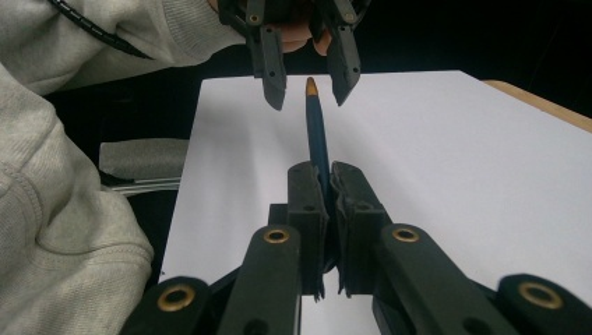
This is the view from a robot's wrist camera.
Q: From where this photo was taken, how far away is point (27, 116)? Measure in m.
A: Measured from the camera, point (27, 116) is 0.241m away.
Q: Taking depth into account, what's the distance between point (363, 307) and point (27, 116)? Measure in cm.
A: The distance separating point (363, 307) and point (27, 116) is roughly 29.1cm.
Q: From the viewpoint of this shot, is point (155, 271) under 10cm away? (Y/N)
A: N.
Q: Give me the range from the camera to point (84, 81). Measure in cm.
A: The distance from the camera to point (84, 81) is 37.5cm.
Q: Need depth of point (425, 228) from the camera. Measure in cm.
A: From where the picture was taken, point (425, 228) is about 23.6cm away.
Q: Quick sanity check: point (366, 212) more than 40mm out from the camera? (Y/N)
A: Y.
